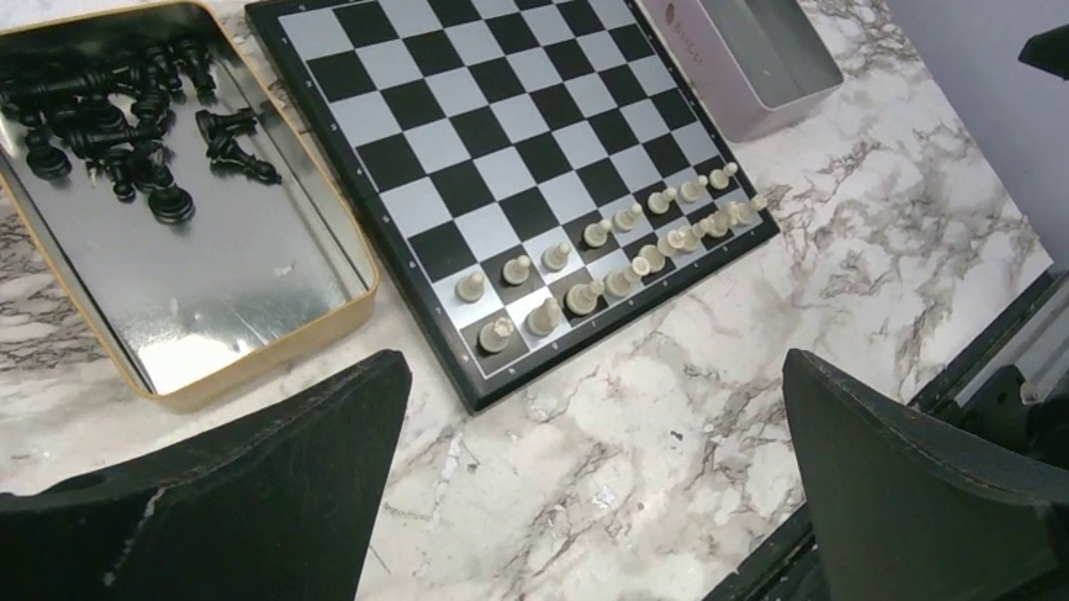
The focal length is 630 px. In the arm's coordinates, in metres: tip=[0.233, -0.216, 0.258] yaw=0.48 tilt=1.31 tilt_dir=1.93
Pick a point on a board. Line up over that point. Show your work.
Board: at (496, 99)
Going straight down, the gripper lands at: (426, 476)
Gap right in the picture ≈ 0.014 m
Gap up in the picture ≈ 0.245 m
Picture right, in the arm's axes = (cos(yaw), sin(yaw)) = (cos(0.48), sin(0.48)) = (0.887, 0.462)
Picture up, in the arm's axes = (-sin(yaw), cos(yaw)) = (-0.462, 0.887)
Move = gap right · picture right + gap up · picture up = 0.014 · (0.887, 0.462) + 0.245 · (-0.462, 0.887) = (-0.101, 0.224) m
Target = tip + move = (0.233, -0.216) + (-0.101, 0.224) = (0.132, 0.008) m
Length of the move = √((-0.101)² + 0.224²) = 0.246 m
Lined up to begin with (within 0.02 m)? 0.246 ≥ 0.02, so no
